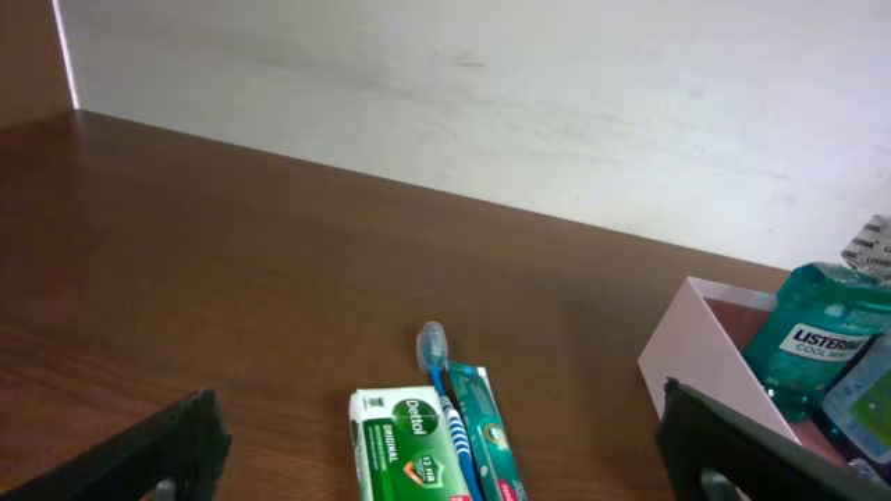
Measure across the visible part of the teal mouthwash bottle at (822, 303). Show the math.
Physical size ≈ 6.7 cm
Edge pixels: (791, 276), (866, 342)
Size in pixels = √((866 - 791)² + (342 - 276)²) = 100 px
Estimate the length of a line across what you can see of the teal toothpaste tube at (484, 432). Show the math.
Physical size ≈ 2.2 cm
Edge pixels: (470, 437), (503, 426)
Size in pixels = √((503 - 470)² + (437 - 426)²) = 35 px
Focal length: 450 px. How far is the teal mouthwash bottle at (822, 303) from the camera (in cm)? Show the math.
Depth = focal length × physical size / size in pixels = 450 × 6.7 / 100 = 30.1 cm
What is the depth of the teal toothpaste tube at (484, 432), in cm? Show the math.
Depth = focal length × physical size / size in pixels = 450 × 2.2 / 35 = 28.3 cm
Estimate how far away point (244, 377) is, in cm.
29.9
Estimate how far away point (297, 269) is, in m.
0.412
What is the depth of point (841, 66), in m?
0.506
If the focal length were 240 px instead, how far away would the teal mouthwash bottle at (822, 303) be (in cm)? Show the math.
Depth = focal length × physical size / size in pixels = 240 × 6.7 / 100 = 16.1 cm
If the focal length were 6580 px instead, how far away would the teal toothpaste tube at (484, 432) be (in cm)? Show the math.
Depth = focal length × physical size / size in pixels = 6580 × 2.2 / 35 = 413.6 cm
